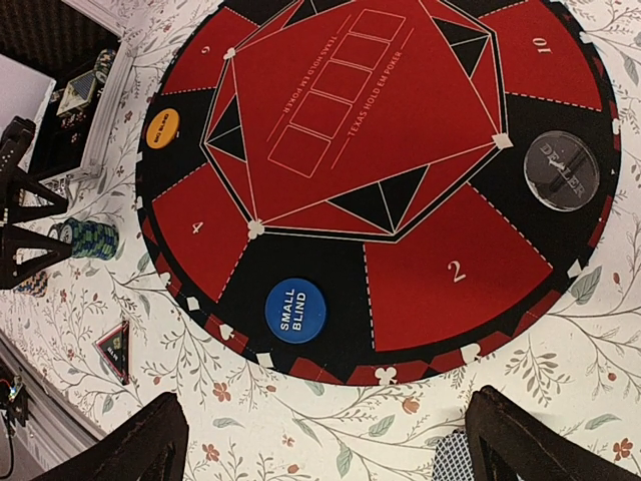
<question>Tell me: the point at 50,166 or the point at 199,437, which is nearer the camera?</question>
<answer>The point at 199,437.</answer>
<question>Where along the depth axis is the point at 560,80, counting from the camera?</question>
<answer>Approx. 21.4 cm.</answer>
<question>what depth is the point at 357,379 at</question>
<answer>Approx. 22.3 cm.</answer>
